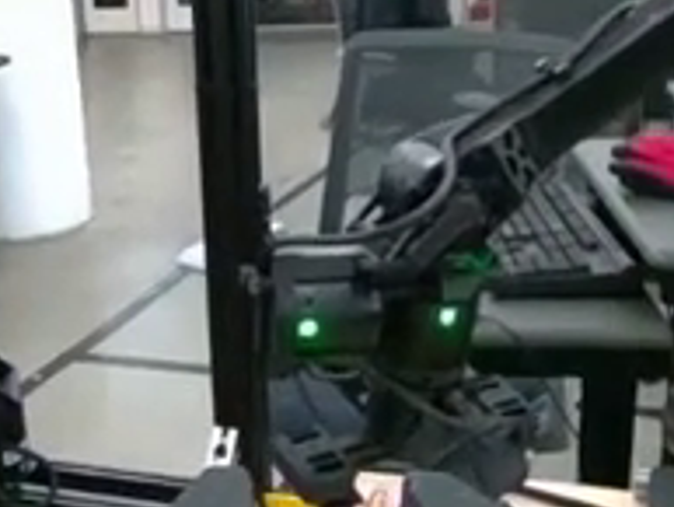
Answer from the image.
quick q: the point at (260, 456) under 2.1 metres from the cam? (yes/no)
Yes
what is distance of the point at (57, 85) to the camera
Roughly 425.8 centimetres
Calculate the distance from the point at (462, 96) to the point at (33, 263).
Roughly 246.5 centimetres
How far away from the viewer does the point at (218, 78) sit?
Roughly 80.0 centimetres
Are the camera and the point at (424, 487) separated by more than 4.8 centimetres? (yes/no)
Yes
